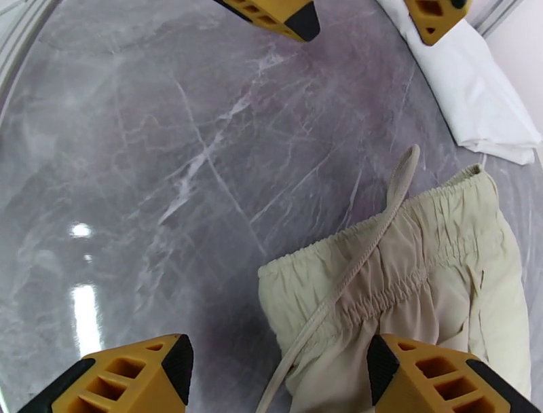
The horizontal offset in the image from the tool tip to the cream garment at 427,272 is 7.6cm right.
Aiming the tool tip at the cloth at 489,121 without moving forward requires 22.9cm right and 6.1cm up.
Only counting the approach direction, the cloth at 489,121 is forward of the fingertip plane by 19.8cm.
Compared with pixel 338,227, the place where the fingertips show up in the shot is lower.
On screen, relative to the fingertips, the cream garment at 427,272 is higher.
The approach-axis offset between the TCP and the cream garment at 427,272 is 4.6cm.
